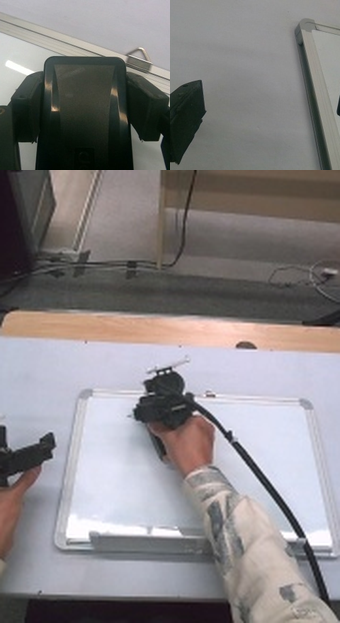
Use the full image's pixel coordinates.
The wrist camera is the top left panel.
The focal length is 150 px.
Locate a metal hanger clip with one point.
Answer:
[138, 58]

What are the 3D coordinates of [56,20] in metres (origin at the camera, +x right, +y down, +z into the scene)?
(-0.028, -0.061, 0.145)

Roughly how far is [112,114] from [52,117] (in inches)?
1.19

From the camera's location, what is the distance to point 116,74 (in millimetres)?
87

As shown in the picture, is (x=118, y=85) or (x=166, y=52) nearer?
(x=118, y=85)

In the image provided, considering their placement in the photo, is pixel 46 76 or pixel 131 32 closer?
pixel 46 76

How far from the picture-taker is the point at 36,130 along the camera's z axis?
0.247 ft

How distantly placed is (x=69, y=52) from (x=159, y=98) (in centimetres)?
7.7

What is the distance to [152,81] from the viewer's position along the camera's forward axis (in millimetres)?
118

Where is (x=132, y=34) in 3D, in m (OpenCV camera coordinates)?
(0.043, -0.046, 0.142)

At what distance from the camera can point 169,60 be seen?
0.136 meters

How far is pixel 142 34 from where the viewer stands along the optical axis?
14.3 cm

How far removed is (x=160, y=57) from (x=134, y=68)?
34 millimetres

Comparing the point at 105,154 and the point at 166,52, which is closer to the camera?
the point at 105,154

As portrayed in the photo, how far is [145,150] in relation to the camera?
0.348 feet

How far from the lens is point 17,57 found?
12.2 centimetres

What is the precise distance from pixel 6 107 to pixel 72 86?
34mm

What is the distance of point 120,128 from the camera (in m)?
0.078
